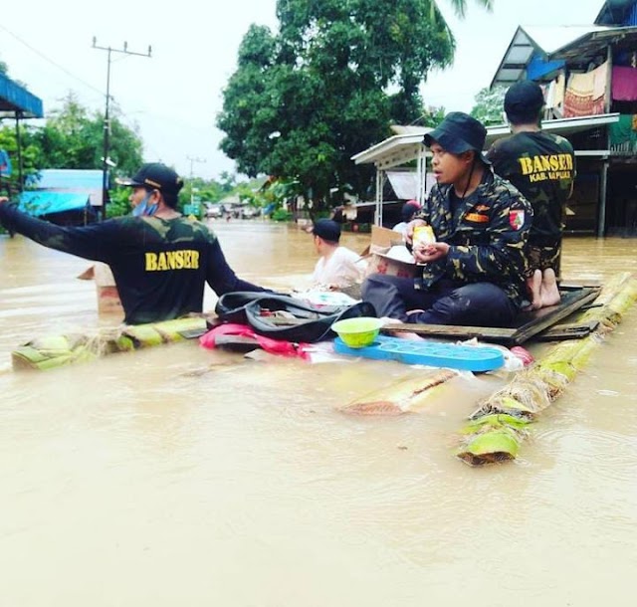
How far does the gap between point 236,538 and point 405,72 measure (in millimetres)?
23276

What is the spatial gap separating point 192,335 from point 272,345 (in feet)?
2.13

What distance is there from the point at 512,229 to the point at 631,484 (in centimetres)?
188

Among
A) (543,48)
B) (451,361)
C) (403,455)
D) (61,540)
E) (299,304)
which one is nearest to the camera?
(61,540)

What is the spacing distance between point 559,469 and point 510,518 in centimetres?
39

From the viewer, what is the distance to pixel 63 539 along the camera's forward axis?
1563 millimetres

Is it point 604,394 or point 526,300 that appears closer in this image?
point 604,394

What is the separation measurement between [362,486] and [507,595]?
0.58 meters

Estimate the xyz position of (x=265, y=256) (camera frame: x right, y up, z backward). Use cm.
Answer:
(-100, 89, -1278)

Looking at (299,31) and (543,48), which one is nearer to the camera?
(543,48)

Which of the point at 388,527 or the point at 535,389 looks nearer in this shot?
the point at 388,527

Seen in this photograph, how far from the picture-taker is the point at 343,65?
2241 centimetres

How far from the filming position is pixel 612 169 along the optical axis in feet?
60.6

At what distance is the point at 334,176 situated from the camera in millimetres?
24188

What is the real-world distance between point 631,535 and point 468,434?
656mm

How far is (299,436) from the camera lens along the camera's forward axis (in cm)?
226

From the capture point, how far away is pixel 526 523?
164 cm

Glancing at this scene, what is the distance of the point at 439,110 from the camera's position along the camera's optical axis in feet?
81.7

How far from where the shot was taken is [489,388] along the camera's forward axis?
2.87 m

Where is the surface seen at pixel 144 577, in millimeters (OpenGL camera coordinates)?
(-362, -572, -1416)

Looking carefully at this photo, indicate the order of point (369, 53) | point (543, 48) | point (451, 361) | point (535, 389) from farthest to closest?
point (369, 53) → point (543, 48) → point (451, 361) → point (535, 389)

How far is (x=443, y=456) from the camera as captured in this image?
2064 millimetres

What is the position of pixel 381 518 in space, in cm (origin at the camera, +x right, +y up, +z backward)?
(16, -53, -167)
